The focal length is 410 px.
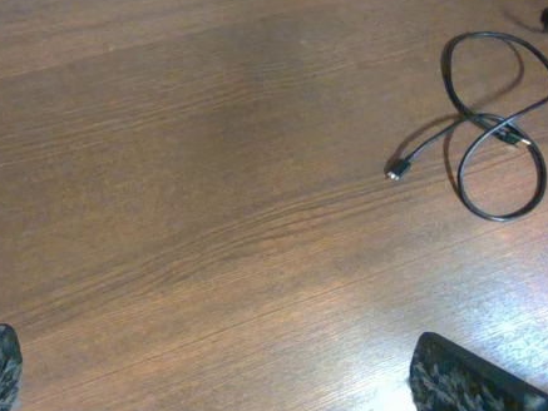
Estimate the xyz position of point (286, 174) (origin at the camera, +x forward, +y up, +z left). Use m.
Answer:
(0.469, 0.035, -0.013)

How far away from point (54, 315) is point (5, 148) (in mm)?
184

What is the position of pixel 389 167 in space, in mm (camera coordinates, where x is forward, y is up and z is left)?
(504, 46, -135)

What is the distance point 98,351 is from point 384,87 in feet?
1.479

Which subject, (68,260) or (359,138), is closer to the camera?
(68,260)

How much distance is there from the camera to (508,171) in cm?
54.4

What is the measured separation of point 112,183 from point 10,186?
103 mm

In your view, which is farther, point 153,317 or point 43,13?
point 43,13

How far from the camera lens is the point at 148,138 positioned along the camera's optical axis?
440mm

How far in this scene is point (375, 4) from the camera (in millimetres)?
563

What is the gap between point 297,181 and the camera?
1.545 feet

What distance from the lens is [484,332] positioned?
0.481 m

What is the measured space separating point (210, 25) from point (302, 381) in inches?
16.59

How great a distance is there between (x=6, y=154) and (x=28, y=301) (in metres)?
0.156

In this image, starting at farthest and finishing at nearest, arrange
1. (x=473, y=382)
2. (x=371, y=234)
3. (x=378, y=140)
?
(x=378, y=140)
(x=371, y=234)
(x=473, y=382)

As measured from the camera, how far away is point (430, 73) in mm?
555

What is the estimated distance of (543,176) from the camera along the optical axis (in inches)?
21.79

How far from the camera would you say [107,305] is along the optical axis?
38.7cm

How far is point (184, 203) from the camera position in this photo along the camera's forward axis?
43.2 cm

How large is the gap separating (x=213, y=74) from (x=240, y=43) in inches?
2.22

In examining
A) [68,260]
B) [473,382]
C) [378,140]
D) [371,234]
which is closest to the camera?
[473,382]

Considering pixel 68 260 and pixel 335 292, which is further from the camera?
pixel 335 292

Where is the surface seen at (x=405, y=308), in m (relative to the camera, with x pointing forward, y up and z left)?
(0.464, -0.113, -0.142)
